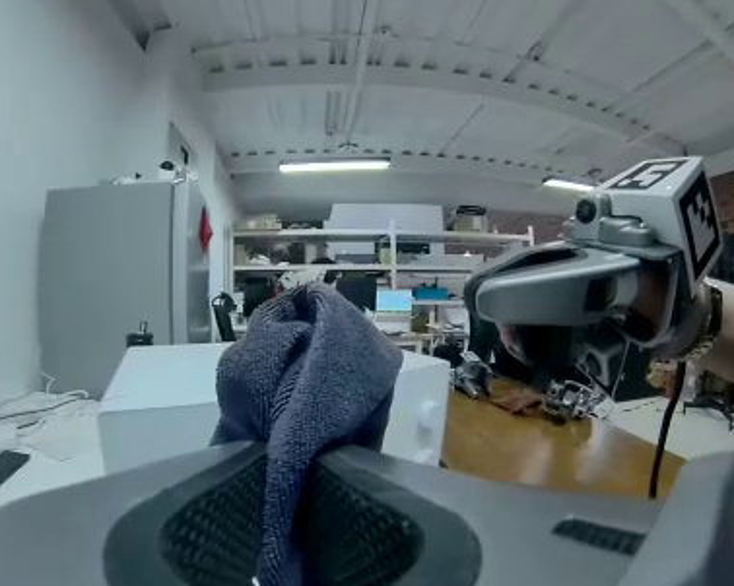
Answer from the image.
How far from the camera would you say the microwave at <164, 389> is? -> approximately 24.1 centimetres
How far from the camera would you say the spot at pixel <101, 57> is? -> approximately 83.9 centimetres
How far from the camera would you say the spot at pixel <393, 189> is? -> approximately 404.4 centimetres
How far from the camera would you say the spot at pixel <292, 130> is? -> approximately 296.6 centimetres
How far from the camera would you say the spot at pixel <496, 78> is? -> approximately 225.9 centimetres
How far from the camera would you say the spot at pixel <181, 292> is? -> approximately 78.2 centimetres
